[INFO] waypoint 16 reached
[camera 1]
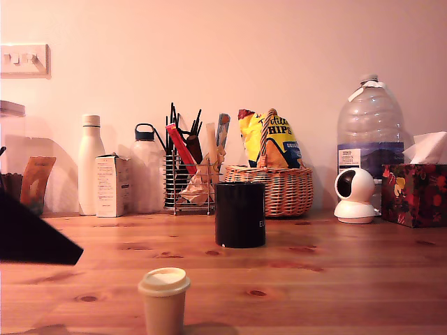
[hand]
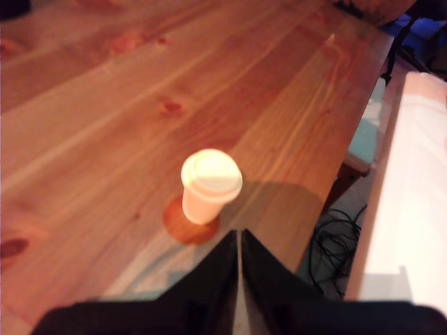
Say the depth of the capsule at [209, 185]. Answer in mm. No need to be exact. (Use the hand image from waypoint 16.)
178 millimeters

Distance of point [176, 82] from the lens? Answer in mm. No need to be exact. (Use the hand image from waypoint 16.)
296 millimeters

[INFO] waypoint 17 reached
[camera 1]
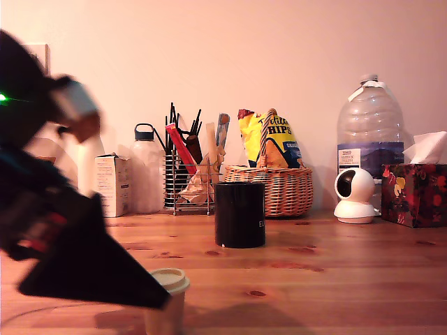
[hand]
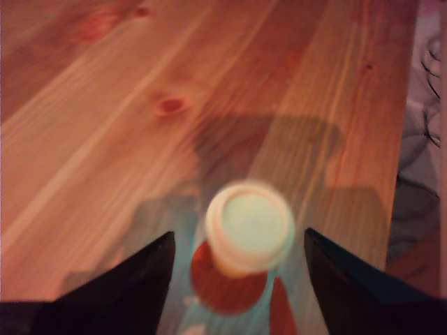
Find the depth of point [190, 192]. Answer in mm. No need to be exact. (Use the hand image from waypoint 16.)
180 millimeters

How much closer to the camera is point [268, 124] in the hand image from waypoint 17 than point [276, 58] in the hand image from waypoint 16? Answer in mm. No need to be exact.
167 millimeters

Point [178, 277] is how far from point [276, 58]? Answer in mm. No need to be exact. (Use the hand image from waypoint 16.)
289 millimeters

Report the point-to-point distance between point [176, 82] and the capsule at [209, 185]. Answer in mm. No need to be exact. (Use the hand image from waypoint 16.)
152 millimeters

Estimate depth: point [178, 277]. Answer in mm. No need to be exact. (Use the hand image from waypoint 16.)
184 millimeters

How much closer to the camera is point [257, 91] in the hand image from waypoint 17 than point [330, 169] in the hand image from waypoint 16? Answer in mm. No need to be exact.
54 millimeters

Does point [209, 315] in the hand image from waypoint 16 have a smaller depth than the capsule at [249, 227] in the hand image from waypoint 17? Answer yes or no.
yes

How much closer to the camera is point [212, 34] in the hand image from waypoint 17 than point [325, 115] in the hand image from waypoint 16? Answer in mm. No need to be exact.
79 millimeters

